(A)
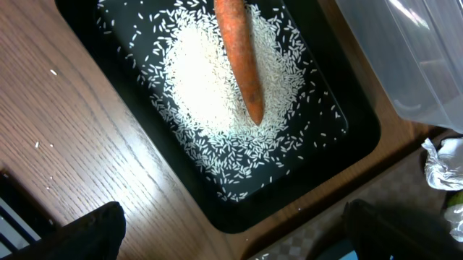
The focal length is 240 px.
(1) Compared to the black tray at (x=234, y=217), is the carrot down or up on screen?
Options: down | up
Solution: up
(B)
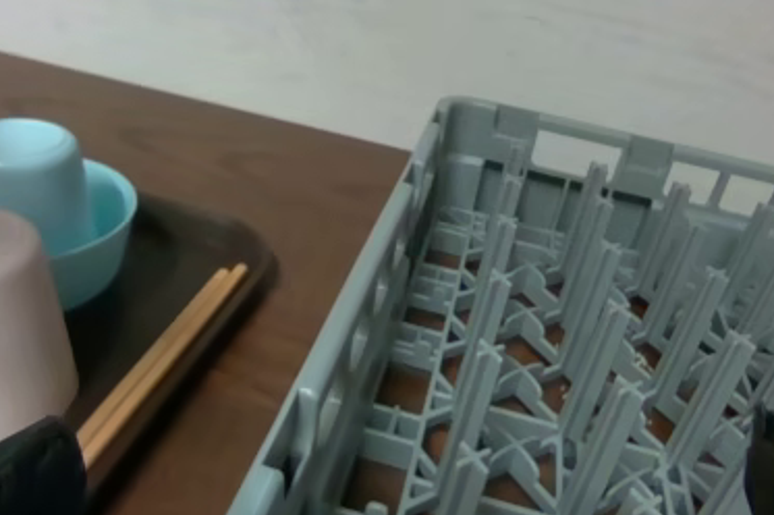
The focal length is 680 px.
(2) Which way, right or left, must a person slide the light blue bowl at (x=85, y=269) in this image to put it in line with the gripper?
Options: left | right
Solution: right
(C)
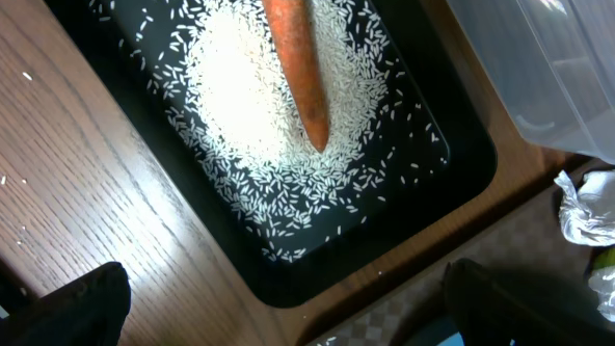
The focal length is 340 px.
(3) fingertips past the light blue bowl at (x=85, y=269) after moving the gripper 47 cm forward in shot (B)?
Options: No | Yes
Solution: Yes
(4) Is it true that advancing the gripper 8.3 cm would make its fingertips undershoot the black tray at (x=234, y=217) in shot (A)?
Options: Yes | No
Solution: Yes
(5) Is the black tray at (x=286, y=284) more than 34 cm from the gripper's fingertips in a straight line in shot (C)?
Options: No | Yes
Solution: No
